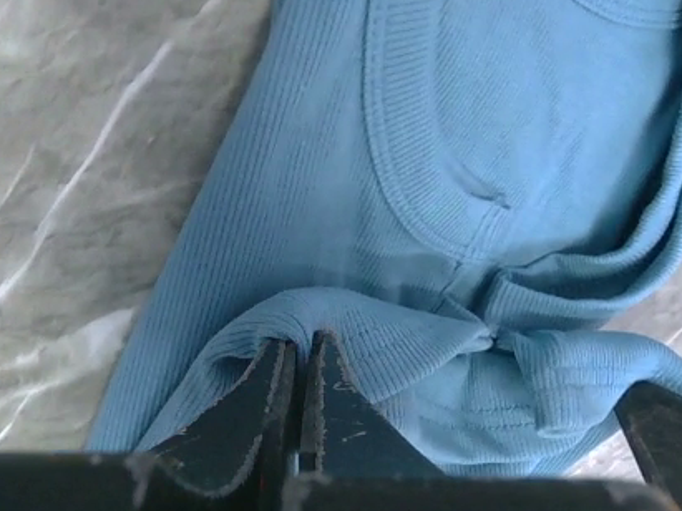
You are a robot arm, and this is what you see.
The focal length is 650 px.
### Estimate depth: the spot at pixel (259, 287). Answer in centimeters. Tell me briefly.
The spot at pixel (259, 287) sits 17.1 centimeters from the camera.

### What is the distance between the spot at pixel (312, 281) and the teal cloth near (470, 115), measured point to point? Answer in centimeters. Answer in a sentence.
The distance separating the spot at pixel (312, 281) and the teal cloth near (470, 115) is roughly 6.4 centimeters.

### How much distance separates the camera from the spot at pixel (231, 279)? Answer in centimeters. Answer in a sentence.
The range from the camera to the spot at pixel (231, 279) is 16.5 centimeters.

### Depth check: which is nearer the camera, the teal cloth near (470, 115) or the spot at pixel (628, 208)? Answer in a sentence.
From the camera's viewpoint, the closer of the teal cloth near (470, 115) and the spot at pixel (628, 208) is the teal cloth near (470, 115).

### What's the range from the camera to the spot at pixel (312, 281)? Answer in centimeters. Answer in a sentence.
In camera coordinates, the spot at pixel (312, 281) has a depth of 18.0 centimeters.

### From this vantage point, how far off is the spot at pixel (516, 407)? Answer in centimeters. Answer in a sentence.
Measured from the camera, the spot at pixel (516, 407) is 20.6 centimeters away.

